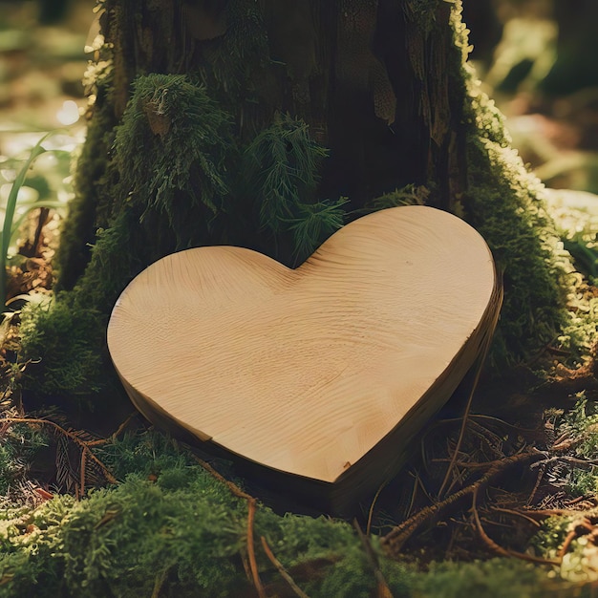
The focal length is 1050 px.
Along its longest axis, how long is the wooden heart? (Unit: mm) Answer in JSON.
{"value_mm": 232}
depth from camera for the wooden heart
(Unit: mm) Answer in JSON.
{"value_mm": 643}
How far are the wooden heart @ (311, 344) and the thin stick @ (467, 409) from each other? (Unit: mm) Answer in JSON.
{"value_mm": 119}
